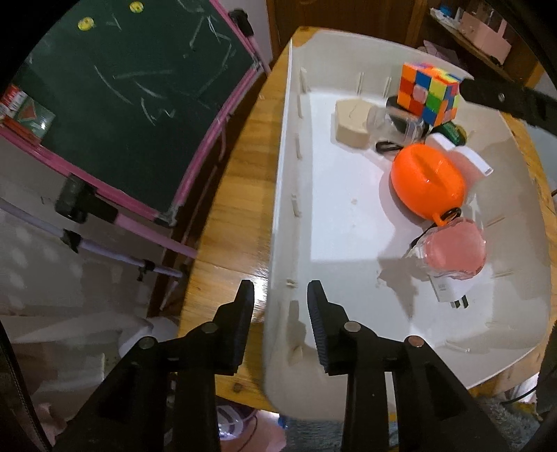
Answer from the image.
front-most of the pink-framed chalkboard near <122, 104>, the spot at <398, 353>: The spot at <398, 353>
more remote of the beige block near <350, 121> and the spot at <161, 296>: The spot at <161, 296>
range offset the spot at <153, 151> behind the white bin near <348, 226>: 11.8 centimetres
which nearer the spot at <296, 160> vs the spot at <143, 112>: The spot at <296, 160>
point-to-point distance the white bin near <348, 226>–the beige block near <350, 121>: 10.4 centimetres
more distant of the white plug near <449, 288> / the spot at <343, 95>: The spot at <343, 95>
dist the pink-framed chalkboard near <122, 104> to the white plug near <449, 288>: 46.4 centimetres
